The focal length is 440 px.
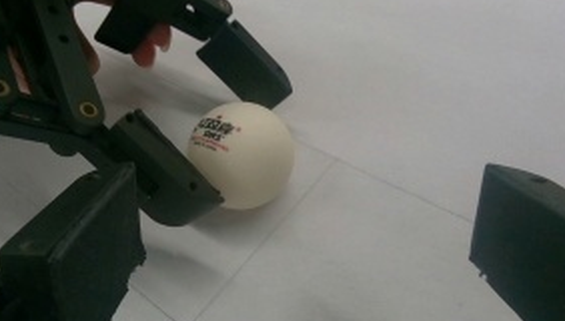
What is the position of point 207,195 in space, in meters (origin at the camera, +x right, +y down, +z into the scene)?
(-0.023, 0.011, 0.134)

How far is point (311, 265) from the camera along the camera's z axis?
0.15 meters

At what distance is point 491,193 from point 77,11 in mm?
301

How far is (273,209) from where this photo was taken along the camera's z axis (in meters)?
0.17

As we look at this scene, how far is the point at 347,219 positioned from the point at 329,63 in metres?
0.10

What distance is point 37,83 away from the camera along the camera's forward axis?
125 mm

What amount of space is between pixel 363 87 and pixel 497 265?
14.5cm

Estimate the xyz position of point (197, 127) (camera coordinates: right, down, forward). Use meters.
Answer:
(-0.030, -0.012, 0.154)

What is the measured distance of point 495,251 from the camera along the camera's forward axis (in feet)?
0.29

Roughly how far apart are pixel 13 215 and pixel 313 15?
20.0 centimetres

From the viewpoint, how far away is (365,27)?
262 mm

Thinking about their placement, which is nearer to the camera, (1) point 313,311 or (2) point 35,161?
(1) point 313,311

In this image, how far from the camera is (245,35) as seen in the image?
188mm

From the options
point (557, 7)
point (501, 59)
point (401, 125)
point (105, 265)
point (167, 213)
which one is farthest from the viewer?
point (557, 7)

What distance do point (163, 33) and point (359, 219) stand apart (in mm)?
116

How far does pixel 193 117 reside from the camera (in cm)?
21.3

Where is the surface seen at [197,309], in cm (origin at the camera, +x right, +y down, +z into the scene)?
(-2.8, 5.0, 14.4)

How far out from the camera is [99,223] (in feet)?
0.24

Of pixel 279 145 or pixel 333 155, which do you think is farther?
pixel 333 155

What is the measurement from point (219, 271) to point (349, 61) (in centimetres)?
13.9

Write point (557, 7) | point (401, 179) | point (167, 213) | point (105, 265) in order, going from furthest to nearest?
point (557, 7) > point (401, 179) > point (167, 213) > point (105, 265)

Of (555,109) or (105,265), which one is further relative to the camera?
(555,109)

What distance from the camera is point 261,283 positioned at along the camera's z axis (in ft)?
0.49
